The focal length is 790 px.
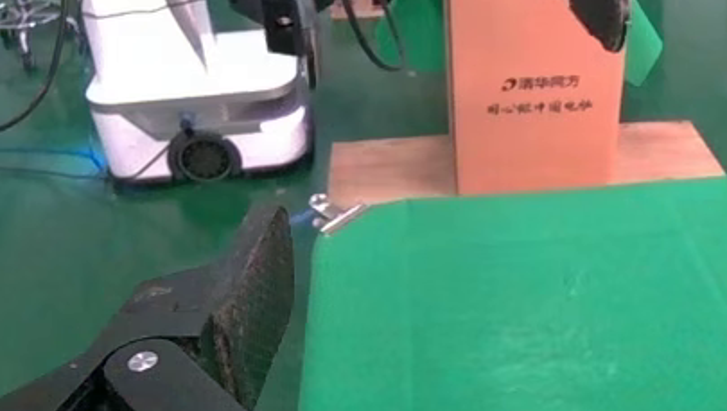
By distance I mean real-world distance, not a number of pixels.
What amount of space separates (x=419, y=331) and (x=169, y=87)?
5.346ft

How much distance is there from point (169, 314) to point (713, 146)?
96.57 inches

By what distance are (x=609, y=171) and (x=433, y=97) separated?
2.835 ft

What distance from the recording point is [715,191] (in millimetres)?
951

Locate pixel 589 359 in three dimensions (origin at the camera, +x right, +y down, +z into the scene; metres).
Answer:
(0.224, 0.153, 0.751)

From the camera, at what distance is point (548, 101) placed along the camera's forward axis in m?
1.807

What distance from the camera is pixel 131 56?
224.3 centimetres

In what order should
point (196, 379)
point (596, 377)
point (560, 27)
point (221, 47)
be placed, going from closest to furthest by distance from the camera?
point (196, 379), point (596, 377), point (560, 27), point (221, 47)

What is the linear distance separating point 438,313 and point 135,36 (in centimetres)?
163.0

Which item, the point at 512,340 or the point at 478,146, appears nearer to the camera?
the point at 512,340

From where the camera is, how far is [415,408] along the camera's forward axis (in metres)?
0.733

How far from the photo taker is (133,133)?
91.19 inches

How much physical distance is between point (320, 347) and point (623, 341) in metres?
0.308

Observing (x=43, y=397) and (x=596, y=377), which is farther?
(x=596, y=377)

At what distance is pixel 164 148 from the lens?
92.02 inches

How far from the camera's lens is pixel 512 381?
2.438ft

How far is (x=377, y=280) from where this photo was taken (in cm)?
89.2

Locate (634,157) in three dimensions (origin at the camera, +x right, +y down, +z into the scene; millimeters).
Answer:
(797, -142, 2208)

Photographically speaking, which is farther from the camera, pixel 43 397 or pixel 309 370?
pixel 309 370

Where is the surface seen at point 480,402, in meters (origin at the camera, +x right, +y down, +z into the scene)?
(0.110, 0.184, 0.727)

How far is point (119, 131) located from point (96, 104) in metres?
0.095

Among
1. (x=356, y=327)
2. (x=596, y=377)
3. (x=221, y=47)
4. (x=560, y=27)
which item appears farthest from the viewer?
(x=221, y=47)

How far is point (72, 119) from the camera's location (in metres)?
2.813
